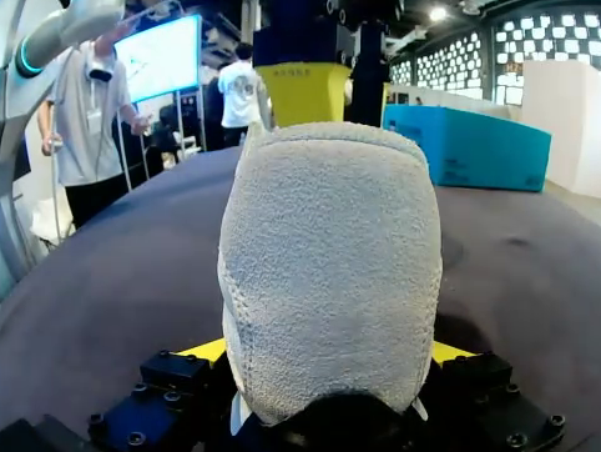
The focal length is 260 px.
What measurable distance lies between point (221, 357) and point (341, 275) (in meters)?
0.062

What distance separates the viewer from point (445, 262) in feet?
0.672

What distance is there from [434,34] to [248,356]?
7.825 metres

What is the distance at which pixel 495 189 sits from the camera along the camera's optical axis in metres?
0.397

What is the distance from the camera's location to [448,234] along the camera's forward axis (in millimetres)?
252

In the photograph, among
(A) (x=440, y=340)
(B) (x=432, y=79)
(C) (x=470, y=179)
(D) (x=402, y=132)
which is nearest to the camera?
(A) (x=440, y=340)

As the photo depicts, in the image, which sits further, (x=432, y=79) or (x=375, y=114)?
(x=432, y=79)

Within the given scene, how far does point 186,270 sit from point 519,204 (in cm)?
48.9

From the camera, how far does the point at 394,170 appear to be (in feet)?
0.226

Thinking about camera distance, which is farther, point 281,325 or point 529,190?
point 529,190

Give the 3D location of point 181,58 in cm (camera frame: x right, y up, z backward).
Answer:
(-95.7, 130.8, -159.0)

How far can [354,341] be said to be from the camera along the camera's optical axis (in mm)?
61

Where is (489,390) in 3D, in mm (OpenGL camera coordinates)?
(59, -52, -55)

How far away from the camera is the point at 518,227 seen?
0.832 ft

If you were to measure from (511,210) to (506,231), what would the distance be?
96 millimetres

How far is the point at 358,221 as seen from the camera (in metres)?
0.067

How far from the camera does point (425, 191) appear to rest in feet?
0.232

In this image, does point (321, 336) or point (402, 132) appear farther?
point (402, 132)

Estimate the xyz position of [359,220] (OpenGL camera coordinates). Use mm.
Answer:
(15, 2, -67)

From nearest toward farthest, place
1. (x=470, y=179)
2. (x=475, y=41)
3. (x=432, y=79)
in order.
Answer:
(x=470, y=179) → (x=475, y=41) → (x=432, y=79)

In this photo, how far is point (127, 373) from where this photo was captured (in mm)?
119

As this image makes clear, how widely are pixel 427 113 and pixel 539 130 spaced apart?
0.255 meters
